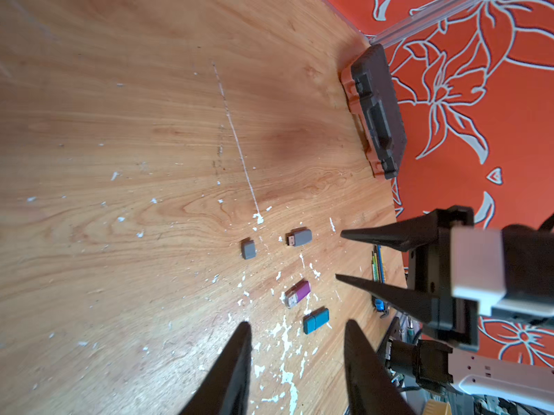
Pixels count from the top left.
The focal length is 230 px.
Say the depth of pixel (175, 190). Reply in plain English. Close to 8.6 inches.
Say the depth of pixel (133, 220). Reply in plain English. Close to 7.7 inches.
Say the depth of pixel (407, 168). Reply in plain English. Close to 27.8 inches.
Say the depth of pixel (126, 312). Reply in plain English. Close to 7.4 inches.
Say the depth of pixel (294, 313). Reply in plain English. Close to 12.6 inches.
